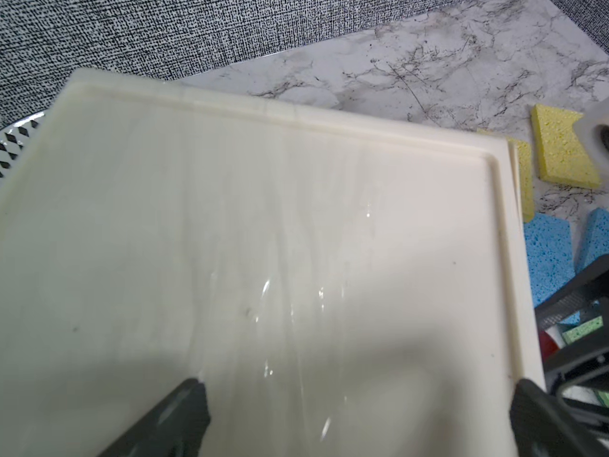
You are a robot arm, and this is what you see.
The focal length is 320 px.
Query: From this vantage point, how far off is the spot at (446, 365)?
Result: About 104 millimeters
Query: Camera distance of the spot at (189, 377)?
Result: About 103 millimeters
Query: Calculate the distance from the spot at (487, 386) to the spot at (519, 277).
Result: About 40 millimeters
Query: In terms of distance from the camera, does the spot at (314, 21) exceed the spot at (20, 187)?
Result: Yes
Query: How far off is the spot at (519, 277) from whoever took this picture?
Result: About 114 millimeters
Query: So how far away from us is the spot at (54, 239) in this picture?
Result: About 120 millimeters
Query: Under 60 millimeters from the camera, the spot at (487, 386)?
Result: No
